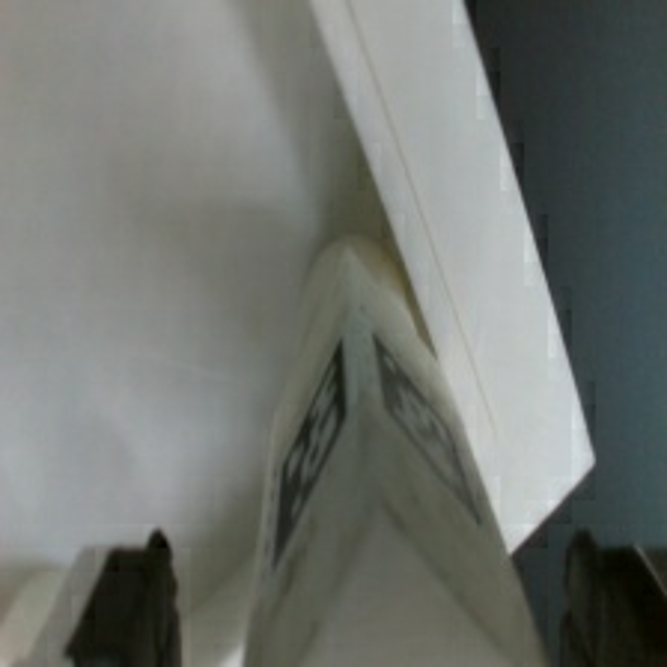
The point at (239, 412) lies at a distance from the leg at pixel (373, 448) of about 90 mm.
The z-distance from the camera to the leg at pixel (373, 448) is 63 mm.
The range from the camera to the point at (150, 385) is 143 mm.
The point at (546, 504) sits 124 mm from the camera.
